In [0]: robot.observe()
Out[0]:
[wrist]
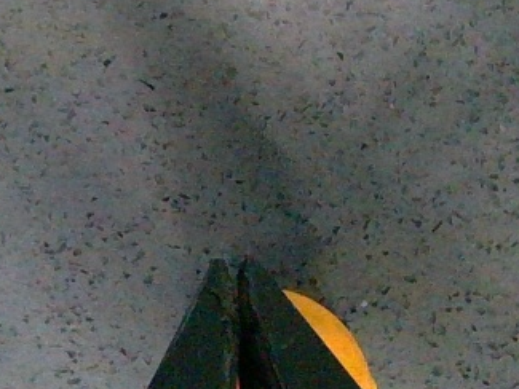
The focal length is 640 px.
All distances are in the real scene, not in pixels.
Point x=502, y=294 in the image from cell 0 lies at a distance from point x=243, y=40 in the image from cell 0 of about one hundred three millimetres.
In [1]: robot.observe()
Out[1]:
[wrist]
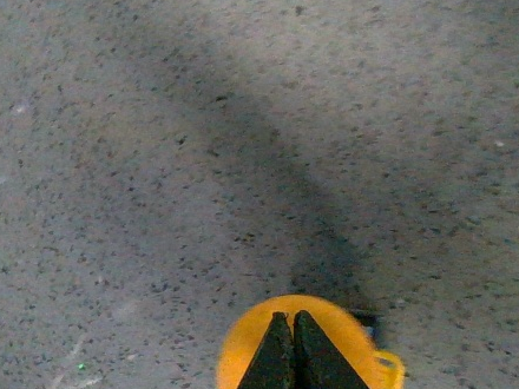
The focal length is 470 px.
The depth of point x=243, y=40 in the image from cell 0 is one hundred ninety-five millimetres.
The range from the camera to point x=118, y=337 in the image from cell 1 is one hundred ninety-six millimetres.
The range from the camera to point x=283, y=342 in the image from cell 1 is eighty-four millimetres.
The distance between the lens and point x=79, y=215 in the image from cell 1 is two hundred thirteen millimetres.
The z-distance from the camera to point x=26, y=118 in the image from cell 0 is one hundred ninety-four millimetres.
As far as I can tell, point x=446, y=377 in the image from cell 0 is one hundred eighty-one millimetres from the camera.
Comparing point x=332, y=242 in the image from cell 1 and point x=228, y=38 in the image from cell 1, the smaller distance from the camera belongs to point x=332, y=242 in the image from cell 1.
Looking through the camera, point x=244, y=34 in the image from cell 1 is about two hundred three millimetres away.
